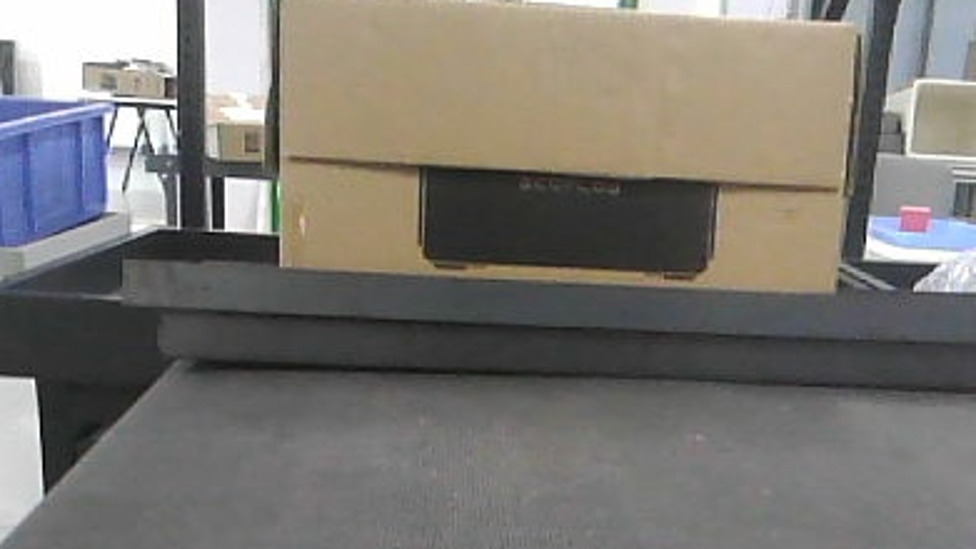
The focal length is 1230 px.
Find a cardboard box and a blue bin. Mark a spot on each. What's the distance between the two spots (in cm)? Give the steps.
Cardboard box: pixel (460, 138), depth ≈ 96.6 cm
Blue bin: pixel (21, 163), depth ≈ 154.9 cm
Difference across the image ≈ 59.0 cm
Depth difference = 154.9 − 96.6 = 58.3 cm
Total distance = √(difference across the image² + depth difference²) = √(59.0² + 58.3²) = 82.9 cm
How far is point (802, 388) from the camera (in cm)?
100.6
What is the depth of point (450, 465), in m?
0.771
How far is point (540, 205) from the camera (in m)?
0.986
